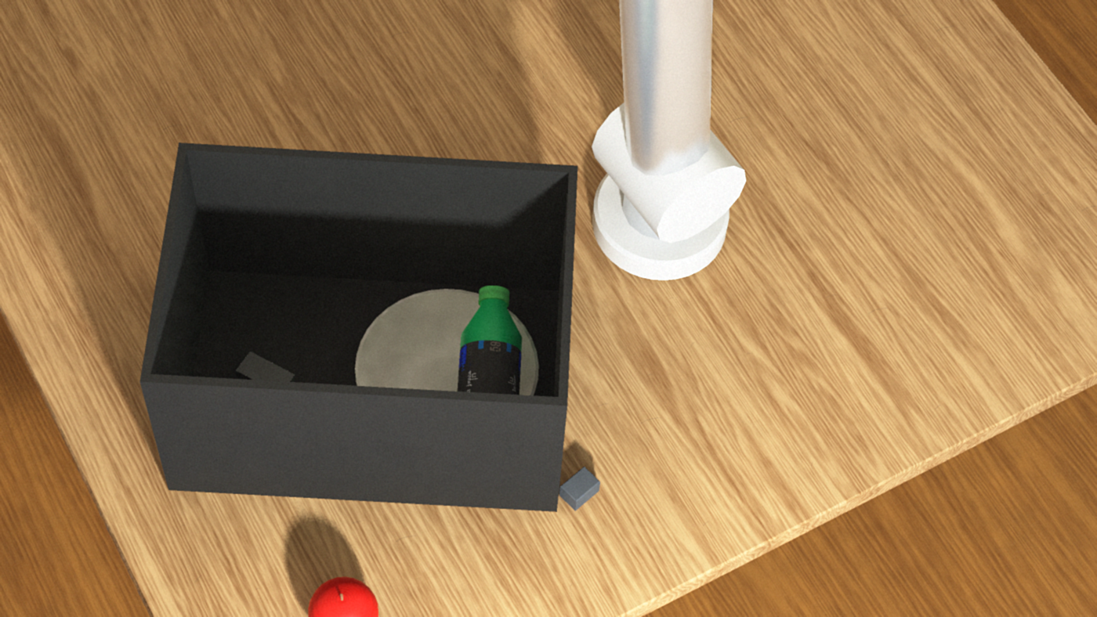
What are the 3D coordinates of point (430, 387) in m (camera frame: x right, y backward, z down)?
(-0.119, -2.108, 0.080)

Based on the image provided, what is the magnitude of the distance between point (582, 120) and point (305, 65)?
314 millimetres

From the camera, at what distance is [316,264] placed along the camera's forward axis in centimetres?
215.3

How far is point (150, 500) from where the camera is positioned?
204.0 cm

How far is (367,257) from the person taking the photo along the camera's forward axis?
213.8 cm

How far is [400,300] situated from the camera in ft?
7.100

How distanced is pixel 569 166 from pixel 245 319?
0.391 meters

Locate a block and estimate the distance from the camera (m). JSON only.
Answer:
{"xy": [579, 488], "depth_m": 2.039}

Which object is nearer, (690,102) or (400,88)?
(690,102)

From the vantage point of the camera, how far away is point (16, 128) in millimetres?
2259

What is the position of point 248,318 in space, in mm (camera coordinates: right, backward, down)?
(-307, -2146, 10)

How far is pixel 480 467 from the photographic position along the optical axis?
197.5 cm

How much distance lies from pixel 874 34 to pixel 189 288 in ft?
2.757

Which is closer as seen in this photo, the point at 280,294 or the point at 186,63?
the point at 280,294

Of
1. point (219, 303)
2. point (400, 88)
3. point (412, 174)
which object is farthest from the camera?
point (400, 88)

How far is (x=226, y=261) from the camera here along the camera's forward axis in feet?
7.071

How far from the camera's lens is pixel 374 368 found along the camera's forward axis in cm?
209.0

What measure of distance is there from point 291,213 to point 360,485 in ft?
0.920
